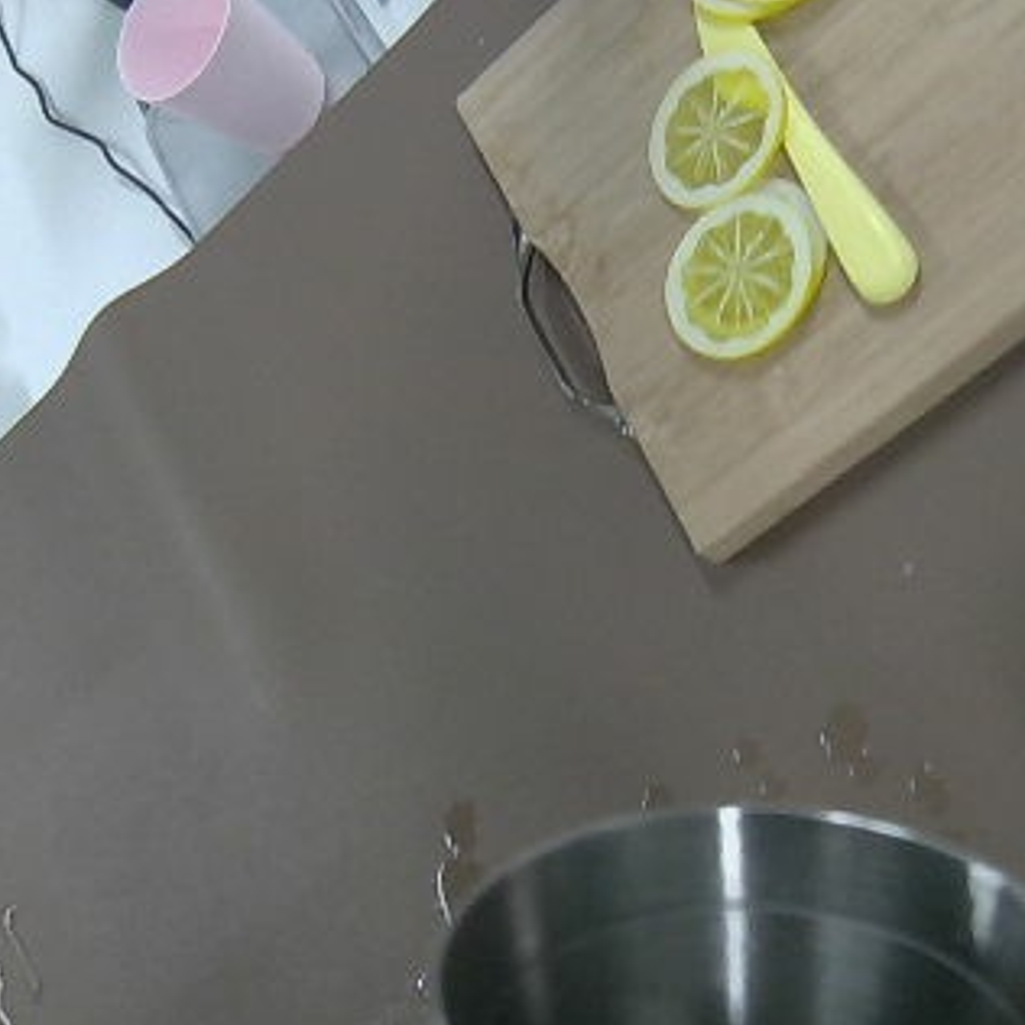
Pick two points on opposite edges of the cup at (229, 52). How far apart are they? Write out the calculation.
Real span ~ 6.9 cm
Opposite edges: (175, 111), (270, 10)
Span in pixels = sqrt((270 - 175)**2 + (111 - 10)**2) = 139 px
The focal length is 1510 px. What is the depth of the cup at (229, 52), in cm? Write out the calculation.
Depth = focal length * real span / span in pixels = 1510 * 6.9 / 139 = 75.0 cm
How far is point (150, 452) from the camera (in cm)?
71.0
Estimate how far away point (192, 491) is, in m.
0.690
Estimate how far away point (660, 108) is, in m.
0.558
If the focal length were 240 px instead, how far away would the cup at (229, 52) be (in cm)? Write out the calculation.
Depth = focal length * real span / span in pixels = 240 * 6.9 / 139 = 11.9 cm
